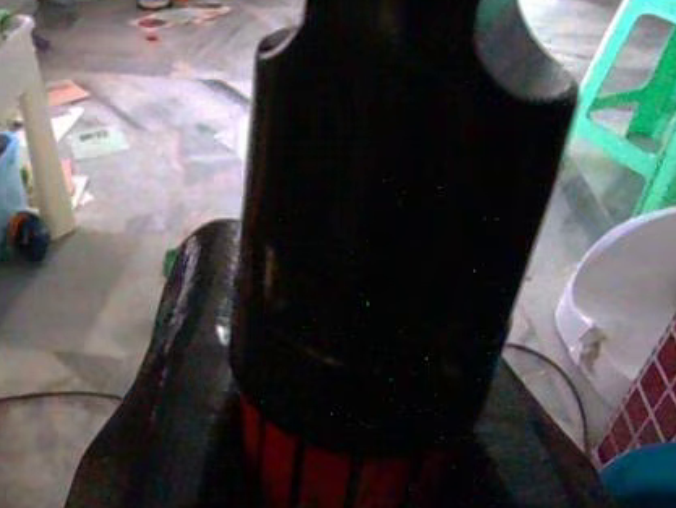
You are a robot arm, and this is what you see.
the white basin located at (639,296) or the green plastic stool located at (671,78) farther away: The green plastic stool.
line length the white basin located at (639,296) to the green plastic stool located at (671,78): 62.7 centimetres.
the spot at pixel (615,474) z distance from camera: 63.7 centimetres.
the spot at pixel (616,364) depth from viewpoint: 93.7 centimetres.
the spot at pixel (77,325) depth from viewpoint: 99.6 centimetres.
which nearer the spot at pixel (370,460) or the spot at pixel (537,382): The spot at pixel (370,460).
